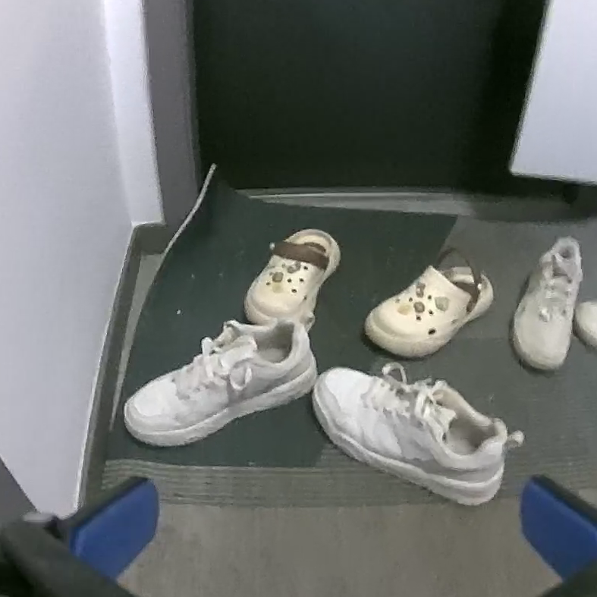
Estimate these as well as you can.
Operator: What's the depth to the chunky white sneaker at (249,369)?
[A] 734 millimetres
[B] 484 millimetres
[C] 211 millimetres
[D] 320 millimetres
Robot: A
Operator: Edge to edge, how wide is the chunky white sneaker at (249,369)?
[A] 111 millimetres
[B] 24 millimetres
[C] 52 millimetres
Robot: A
Operator: how long is the chunky white sneaker at (249,369) actually, not in the image
[A] 546 millimetres
[B] 142 millimetres
[C] 278 millimetres
Robot: C
